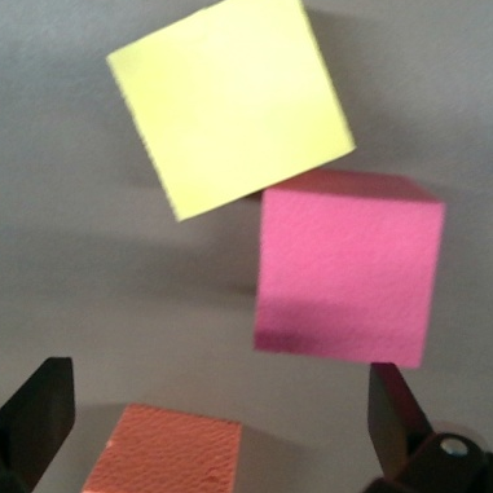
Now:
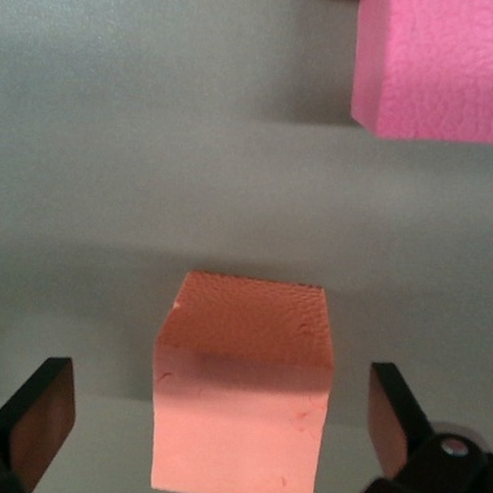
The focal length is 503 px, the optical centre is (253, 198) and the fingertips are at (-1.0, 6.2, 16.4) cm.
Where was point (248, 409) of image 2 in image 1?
out of view
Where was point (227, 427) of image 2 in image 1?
out of view
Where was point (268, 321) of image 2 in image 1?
[182, 465]
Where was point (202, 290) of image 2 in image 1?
[135, 427]
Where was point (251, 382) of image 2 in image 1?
out of view
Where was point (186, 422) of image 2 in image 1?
out of view
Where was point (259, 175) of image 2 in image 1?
[184, 335]
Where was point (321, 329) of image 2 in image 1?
[226, 473]
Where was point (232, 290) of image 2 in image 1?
[161, 427]
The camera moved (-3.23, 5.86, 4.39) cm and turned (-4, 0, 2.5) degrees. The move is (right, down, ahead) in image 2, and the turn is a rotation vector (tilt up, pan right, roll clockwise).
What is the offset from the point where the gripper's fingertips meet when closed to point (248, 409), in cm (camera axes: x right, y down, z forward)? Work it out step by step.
Match in image 1: out of view, so can't triangulate
Depth by eye ~ 16.7 cm
Right of the camera = (x - centre x) * depth / focal length = (248 - 253) * 16.7 / 503 = -0.2 cm
Down from the camera = (y - centre y) * depth / focal length = (409 - 198) * 16.7 / 503 = 7.0 cm
Offset = (right, down, depth) - fingertips = (-0.2, 7.0, 16.7) - (-1.0, 6.2, 16.4) = (0.8, 0.8, 0.3) cm
Between the fingers? yes
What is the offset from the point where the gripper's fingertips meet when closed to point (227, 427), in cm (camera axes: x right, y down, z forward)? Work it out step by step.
Match in image 1: out of view, so can't triangulate
Depth by eye ~ 17.0 cm
Right of the camera = (x - centre x) * depth / focal length = (227 - 253) * 17.0 / 503 = -0.9 cm
Down from the camera = (y - centre y) * depth / focal length = (427 - 198) * 17.0 / 503 = 7.7 cm
Offset = (right, down, depth) - fingertips = (-0.9, 7.7, 17.0) - (-1.0, 6.2, 16.4) = (0.1, 1.5, 0.6) cm
Between the fingers? maybe
